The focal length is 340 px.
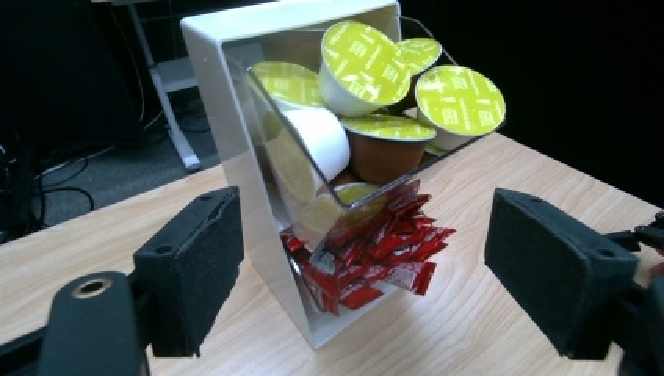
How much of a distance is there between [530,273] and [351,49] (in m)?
0.141

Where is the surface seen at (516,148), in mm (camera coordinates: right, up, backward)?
(294, 65, -541)

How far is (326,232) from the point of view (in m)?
0.196

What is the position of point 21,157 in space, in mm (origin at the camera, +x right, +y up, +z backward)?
(-1332, 133, -1445)

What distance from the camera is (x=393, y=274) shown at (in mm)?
257

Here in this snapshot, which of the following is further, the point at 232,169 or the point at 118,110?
the point at 118,110

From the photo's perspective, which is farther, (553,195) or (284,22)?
(553,195)

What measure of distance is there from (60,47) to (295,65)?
152.2 centimetres

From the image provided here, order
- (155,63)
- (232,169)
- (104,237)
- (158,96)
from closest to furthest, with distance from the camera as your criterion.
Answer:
(232,169) < (104,237) < (155,63) < (158,96)

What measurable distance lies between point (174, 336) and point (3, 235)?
63.82 inches

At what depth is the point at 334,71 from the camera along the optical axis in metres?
0.168

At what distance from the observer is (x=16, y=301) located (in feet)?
1.144

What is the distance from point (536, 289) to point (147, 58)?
5.745 ft

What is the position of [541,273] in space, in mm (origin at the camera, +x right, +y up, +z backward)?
(47, -19, -76)

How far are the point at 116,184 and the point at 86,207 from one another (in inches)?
6.36

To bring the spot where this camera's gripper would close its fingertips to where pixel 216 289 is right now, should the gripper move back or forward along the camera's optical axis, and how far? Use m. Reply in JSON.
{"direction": "back", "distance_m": 0.033}

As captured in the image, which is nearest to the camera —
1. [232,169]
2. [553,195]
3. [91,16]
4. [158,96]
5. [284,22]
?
[284,22]

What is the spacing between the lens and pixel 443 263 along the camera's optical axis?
0.373m

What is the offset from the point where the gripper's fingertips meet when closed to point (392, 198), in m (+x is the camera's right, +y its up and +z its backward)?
(0.028, 0.001, -0.098)

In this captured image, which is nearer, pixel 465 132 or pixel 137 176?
pixel 465 132

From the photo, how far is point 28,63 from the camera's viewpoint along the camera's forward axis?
1.327m

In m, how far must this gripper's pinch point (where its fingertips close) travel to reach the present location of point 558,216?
0.056

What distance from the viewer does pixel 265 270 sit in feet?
1.094

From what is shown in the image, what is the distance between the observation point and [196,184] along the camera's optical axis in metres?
0.489

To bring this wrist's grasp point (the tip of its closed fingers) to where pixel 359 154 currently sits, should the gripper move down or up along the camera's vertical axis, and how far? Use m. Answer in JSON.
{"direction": "up", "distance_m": 0.025}

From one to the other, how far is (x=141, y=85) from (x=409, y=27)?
1.808 m

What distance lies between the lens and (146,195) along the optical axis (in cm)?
47.3
